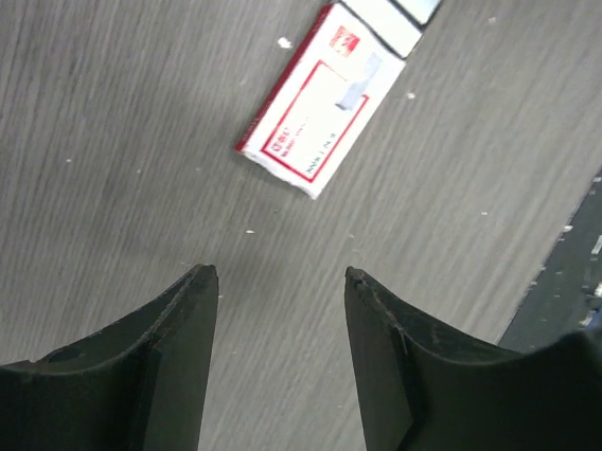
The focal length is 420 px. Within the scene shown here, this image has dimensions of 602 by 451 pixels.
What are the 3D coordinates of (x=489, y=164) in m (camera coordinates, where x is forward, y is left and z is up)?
(0.214, -0.096, 0.031)

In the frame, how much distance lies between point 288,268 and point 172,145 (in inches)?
3.06

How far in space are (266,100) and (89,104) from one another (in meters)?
0.068

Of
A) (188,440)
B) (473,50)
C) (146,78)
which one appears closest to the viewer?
(188,440)

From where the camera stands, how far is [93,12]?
0.145 metres

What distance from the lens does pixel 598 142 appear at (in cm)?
23.0

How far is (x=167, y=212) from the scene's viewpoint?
17.5 cm

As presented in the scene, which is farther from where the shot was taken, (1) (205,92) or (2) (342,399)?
(2) (342,399)

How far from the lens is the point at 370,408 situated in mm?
106

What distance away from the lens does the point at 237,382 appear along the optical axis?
0.699 ft

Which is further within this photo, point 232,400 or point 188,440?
point 232,400

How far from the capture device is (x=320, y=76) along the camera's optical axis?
16.3cm

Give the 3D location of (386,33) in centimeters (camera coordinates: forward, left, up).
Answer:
(16.7, -3.4, 7.7)

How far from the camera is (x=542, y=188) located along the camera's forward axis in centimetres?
22.9

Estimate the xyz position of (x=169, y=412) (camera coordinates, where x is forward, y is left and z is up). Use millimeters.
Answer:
(87, 28, -40)

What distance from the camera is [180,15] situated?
6.03 inches

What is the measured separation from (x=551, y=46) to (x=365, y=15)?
10.4 cm

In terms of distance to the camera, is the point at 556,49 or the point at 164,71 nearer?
the point at 164,71

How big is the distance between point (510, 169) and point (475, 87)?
50mm

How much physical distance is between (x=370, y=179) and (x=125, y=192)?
10.9cm

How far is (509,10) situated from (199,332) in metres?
0.193

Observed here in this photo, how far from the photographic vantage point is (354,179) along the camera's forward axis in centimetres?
19.5

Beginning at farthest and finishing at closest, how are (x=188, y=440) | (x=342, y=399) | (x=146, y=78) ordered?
(x=342, y=399) → (x=146, y=78) → (x=188, y=440)
